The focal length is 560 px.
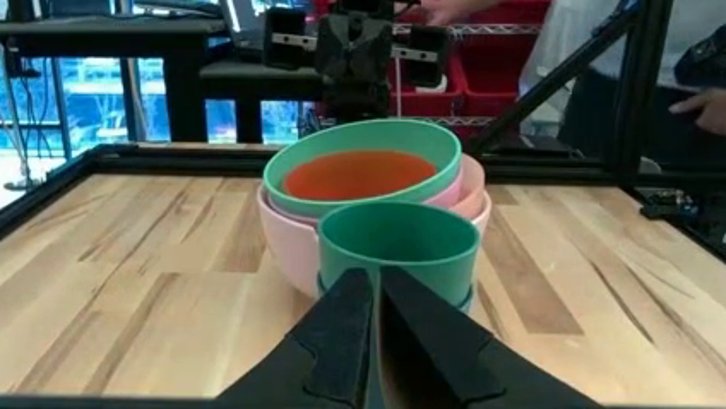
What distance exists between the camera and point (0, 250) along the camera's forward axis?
0.51m

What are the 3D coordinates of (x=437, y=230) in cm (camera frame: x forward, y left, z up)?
(29.7, -3.8, -1.4)

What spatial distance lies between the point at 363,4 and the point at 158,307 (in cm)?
35.9

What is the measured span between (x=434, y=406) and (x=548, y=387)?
0.01 meters

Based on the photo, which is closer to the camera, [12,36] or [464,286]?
[464,286]

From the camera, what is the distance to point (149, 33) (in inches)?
40.47

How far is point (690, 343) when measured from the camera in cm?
43.0

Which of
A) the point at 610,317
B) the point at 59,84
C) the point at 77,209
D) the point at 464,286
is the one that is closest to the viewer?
the point at 464,286

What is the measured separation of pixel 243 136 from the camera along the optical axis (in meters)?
1.12

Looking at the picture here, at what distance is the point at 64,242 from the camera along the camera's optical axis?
54.2cm

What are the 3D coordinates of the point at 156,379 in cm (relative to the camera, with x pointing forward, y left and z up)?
(35.7, 13.7, -11.6)

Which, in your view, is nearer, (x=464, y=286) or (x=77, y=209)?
(x=464, y=286)

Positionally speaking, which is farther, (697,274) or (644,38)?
(644,38)

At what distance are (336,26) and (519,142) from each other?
0.45m

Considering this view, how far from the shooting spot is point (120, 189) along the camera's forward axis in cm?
69.9

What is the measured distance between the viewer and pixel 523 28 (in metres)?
2.12

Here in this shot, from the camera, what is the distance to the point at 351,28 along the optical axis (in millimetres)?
539

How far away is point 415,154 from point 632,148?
43.0cm

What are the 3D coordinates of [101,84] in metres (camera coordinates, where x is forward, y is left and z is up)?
(3.260, 1.603, 0.735)

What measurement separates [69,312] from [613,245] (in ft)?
1.71

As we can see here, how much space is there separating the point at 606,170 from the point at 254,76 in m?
0.62

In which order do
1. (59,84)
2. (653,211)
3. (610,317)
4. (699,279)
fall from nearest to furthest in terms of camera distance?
(610,317) < (699,279) < (653,211) < (59,84)

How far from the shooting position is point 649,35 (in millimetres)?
706
